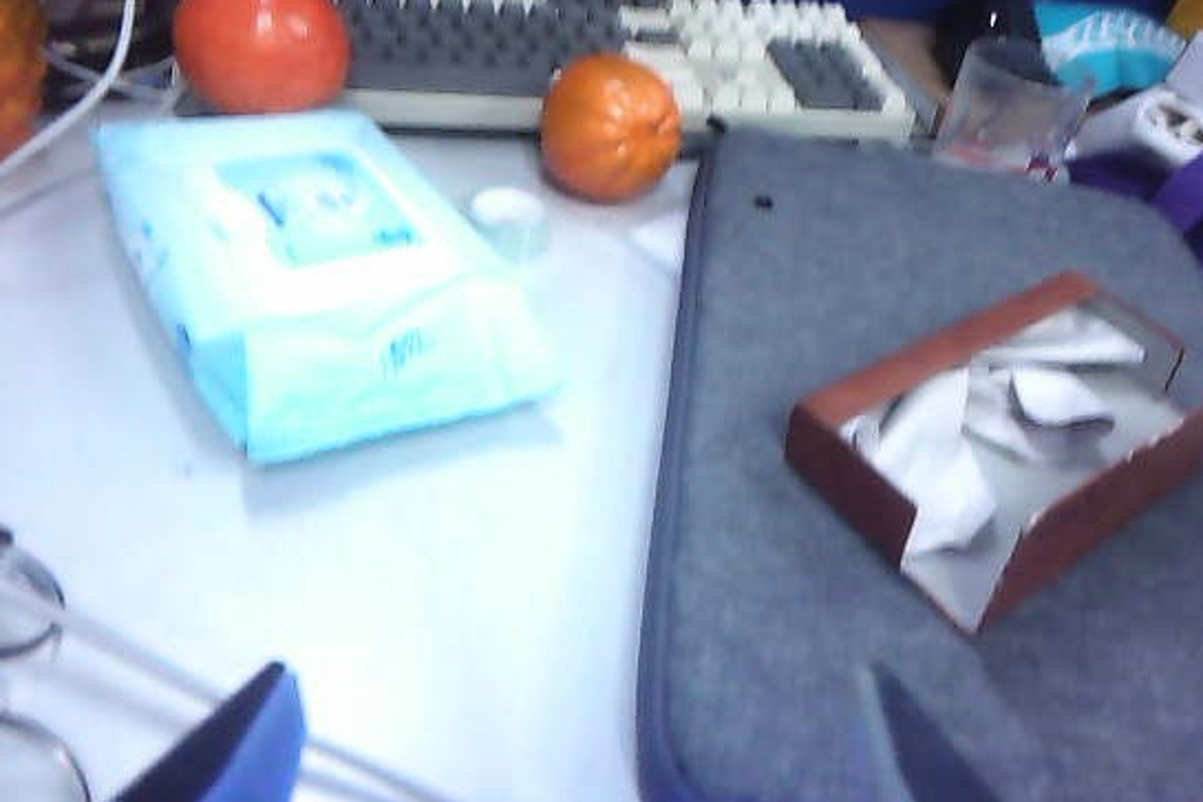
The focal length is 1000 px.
How far back from the lens is the wipes packet at <312, 277>?
14.9 in
how wide would u say the wipes packet at <312, 277> is
4.9 in
Can you estimate how far the keyboard at <517, 40> is from the wipes packet at <312, 277>?
10.5 in
how far away is the keyboard at <517, 40> from the camera in this shot
23.6 in
